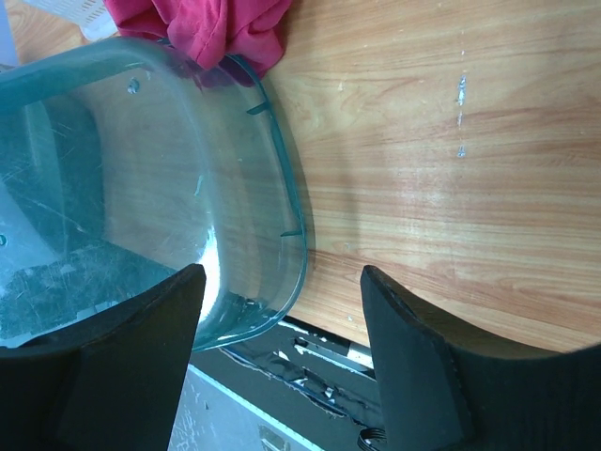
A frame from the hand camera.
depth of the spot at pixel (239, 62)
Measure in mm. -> 256 mm
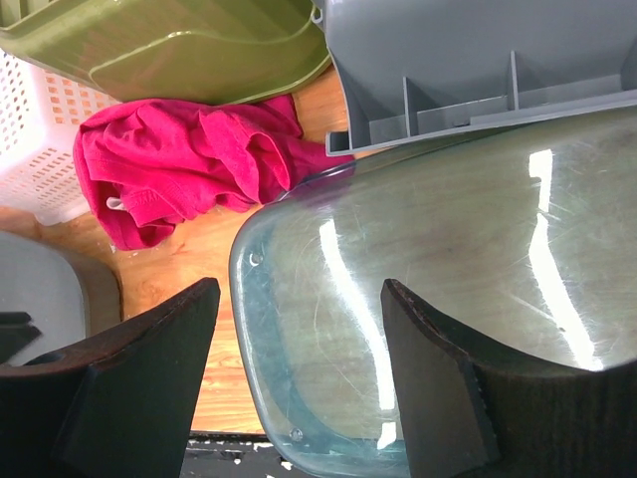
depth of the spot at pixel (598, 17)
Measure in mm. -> 147 mm
